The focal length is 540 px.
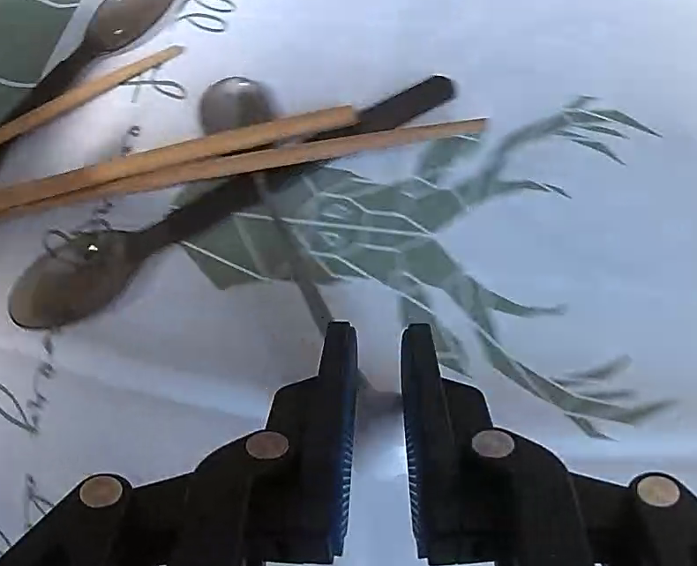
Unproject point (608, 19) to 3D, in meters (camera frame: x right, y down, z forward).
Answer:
(0.102, -0.100, 0.176)

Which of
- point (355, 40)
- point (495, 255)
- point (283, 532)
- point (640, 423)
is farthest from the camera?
point (355, 40)

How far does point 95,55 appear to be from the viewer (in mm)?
196

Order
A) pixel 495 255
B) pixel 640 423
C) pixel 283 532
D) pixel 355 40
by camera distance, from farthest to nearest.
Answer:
1. pixel 355 40
2. pixel 495 255
3. pixel 640 423
4. pixel 283 532

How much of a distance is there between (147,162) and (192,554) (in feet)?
0.477

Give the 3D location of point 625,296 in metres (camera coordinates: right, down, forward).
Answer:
(0.082, 0.006, 0.148)

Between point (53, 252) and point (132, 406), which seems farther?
point (53, 252)

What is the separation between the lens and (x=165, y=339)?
0.159 m

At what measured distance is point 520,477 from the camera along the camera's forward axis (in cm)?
7.1

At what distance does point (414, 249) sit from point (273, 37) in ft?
0.331

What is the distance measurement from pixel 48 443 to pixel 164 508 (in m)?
0.106

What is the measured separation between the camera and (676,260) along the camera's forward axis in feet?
0.487

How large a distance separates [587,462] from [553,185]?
8.6 cm

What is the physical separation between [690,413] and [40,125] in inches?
10.08

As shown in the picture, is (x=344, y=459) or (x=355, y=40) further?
(x=355, y=40)

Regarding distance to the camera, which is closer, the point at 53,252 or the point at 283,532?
the point at 283,532

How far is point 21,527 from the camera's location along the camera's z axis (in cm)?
14.5

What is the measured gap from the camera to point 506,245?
6.22 inches

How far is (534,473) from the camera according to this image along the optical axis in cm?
7.1

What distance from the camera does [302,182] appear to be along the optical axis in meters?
0.172

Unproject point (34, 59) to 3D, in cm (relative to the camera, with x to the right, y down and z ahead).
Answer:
(-14.8, -9.7, 20.6)

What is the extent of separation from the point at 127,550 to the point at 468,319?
11.3cm

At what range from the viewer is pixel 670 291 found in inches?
5.75
